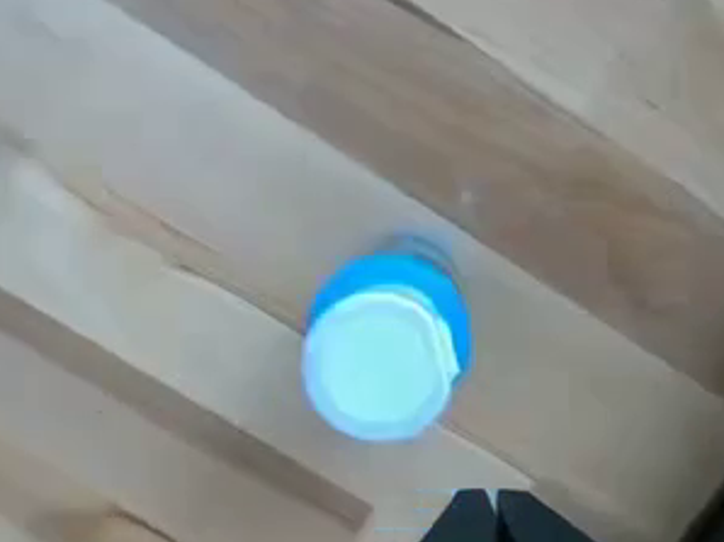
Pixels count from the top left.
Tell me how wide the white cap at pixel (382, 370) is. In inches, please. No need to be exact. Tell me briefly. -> Something like 1 inch.
